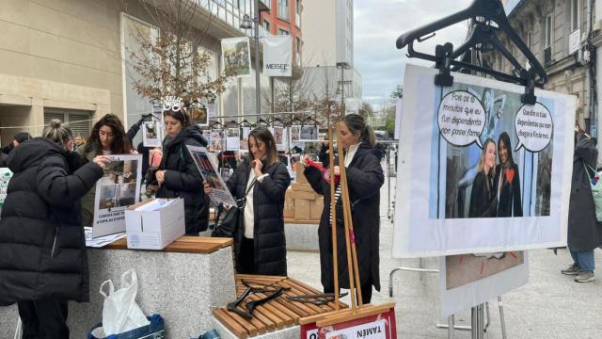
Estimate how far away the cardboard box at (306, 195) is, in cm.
664.5
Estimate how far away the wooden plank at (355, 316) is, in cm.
219.9
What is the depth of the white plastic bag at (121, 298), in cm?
267.0
